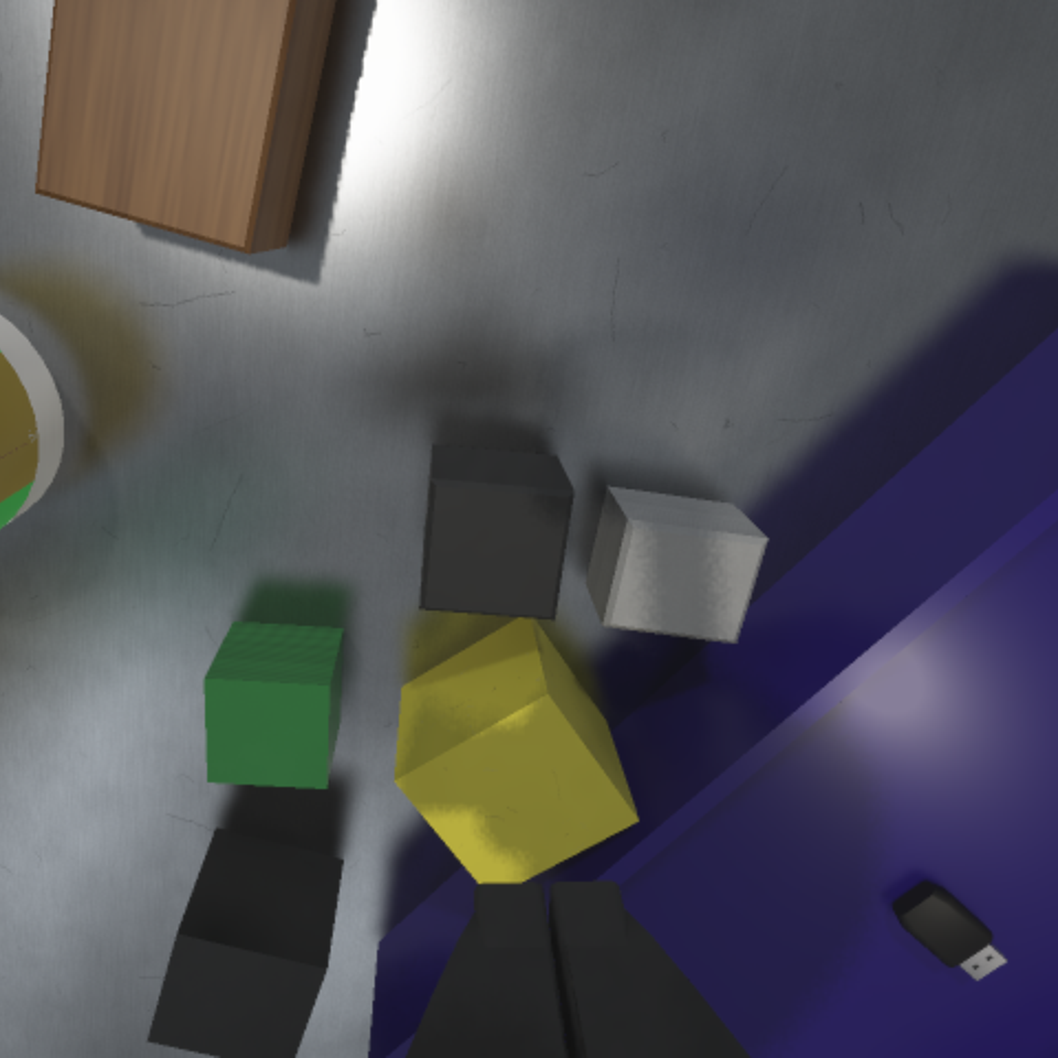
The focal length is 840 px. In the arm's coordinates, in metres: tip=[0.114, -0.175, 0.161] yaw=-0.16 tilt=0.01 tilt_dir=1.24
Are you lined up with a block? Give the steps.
Block: pixel (494, 532)
Going straight down, the gripper lands at: (495, 573)
Offset right in the image ≈ 0.000 m
Offset up in the image ≈ 0.010 m
Image right, in the arm's axes = (cos(yaw), sin(yaw)) = (cos(-0.16), sin(-0.16)) = (0.987, -0.159)
Image up, in the arm's axes = (-sin(yaw), cos(yaw)) = (0.159, 0.987)
Move = offset right * image right + offset up * image up = 0.000 * (0.987, -0.159) + 0.010 * (0.159, 0.987) = (0.002, 0.010) m
Goal = tip + move = (0.114, -0.175) + (0.002, 0.010) = (0.116, -0.165) m
Distance to move = sqrt(0.002^2 + 0.010^2) = 0.010 m
Lined up (within 0.02 m)? 0.010 < 0.02, so yes
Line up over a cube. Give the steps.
Cube: pixel (510, 757)
Going straight down, the gripper lands at: (495, 573)
Offset right in the image ≈ 0.004 m
Offset up in the image ≈ -0.044 m
Image right, in the arm's axes = (cos(yaw), sin(yaw)) = (cos(-0.16), sin(-0.16)) = (0.987, -0.159)
Image up, in the arm's axes = (-sin(yaw), cos(yaw)) = (0.159, 0.987)
Move = offset right * image right + offset up * image up = 0.004 * (0.987, -0.159) + (-0.044) * (0.159, 0.987) = (-0.003, -0.044) m
Goal = tip + move = (0.114, -0.175) + (-0.003, -0.044) = (0.111, -0.219) m
Distance to move = sqrt((-0.003)^2 + (-0.044)^2) = 0.044 m
Lined up already (within 0.02 m)? 0.044 >= 0.02, so no
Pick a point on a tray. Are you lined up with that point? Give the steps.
Tray: pixel (918, 754)
Going straight down, the gripper lands at: (495, 573)
Offset right in the image ≈ 0.129 m
Offset up in the image ≈ -0.074 m
Image right, in the arm's axes = (cos(yaw), sin(yaw)) = (cos(-0.16), sin(-0.16)) = (0.987, -0.159)
Image up, in the arm's axes = (-sin(yaw), cos(yaw)) = (0.159, 0.987)
Move = offset right * image right + offset up * image up = 0.129 * (0.987, -0.159) + (-0.074) * (0.159, 0.987) = (0.116, -0.094) m
Goal = tip + move = (0.114, -0.175) + (0.116, -0.094) = (0.230, -0.269) m
Distance to move = sqrt(0.116^2 + (-0.094)^2) = 0.149 m
Lined up (within 0.02 m)? 0.149 >= 0.02, so no
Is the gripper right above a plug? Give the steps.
Plug: pixel (948, 929)
Going straight down, the gripper lands at: (495, 573)
Offset right in the image ≈ 0.145 m
Offset up in the image ≈ -0.136 m
Image right, in the arm's axes = (cos(yaw), sin(yaw)) = (cos(-0.16), sin(-0.16)) = (0.987, -0.159)
Image up, in the arm's axes = (-sin(yaw), cos(yaw)) = (0.159, 0.987)
Move = offset right * image right + offset up * image up = 0.145 * (0.987, -0.159) + (-0.136) * (0.159, 0.987) = (0.121, -0.157) m
Goal = tip + move = (0.114, -0.175) + (0.121, -0.157) = (0.235, -0.332) m
Distance to move = sqrt(0.121^2 + (-0.157)^2) = 0.198 m
Lined up (within 0.02 m)? 0.198 >= 0.02, so no
